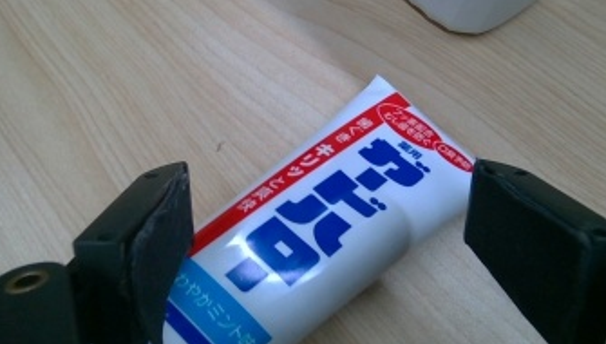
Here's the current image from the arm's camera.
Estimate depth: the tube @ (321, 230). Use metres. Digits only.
0.109
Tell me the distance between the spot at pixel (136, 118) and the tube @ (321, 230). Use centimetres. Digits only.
9.0
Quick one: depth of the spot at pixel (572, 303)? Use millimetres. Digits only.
67
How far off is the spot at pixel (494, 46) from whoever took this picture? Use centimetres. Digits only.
17.8
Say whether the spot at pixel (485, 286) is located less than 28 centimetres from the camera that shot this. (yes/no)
Yes
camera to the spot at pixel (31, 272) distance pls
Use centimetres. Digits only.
6.0
